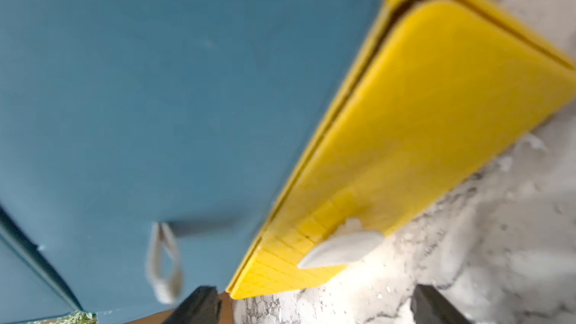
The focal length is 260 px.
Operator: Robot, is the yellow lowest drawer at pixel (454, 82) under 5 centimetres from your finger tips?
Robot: no
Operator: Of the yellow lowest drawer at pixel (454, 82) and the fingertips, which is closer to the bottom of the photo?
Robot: the fingertips
